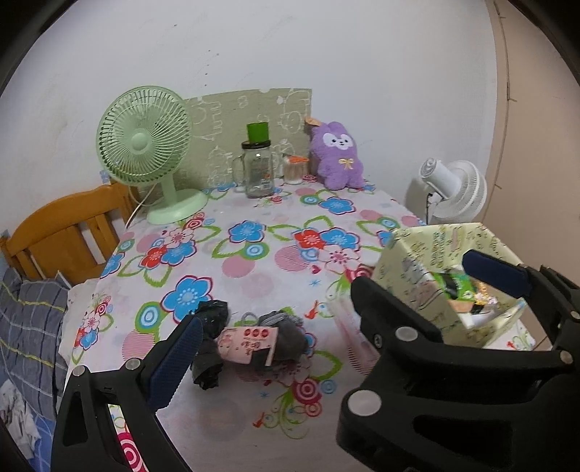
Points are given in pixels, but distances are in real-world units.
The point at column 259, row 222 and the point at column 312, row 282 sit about 0.195 metres from each other.
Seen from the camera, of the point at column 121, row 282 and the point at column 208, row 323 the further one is the point at column 121, row 282.
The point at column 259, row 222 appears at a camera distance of 0.449 metres.
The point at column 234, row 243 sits 0.393 metres from the camera.
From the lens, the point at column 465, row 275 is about 0.223 metres away.
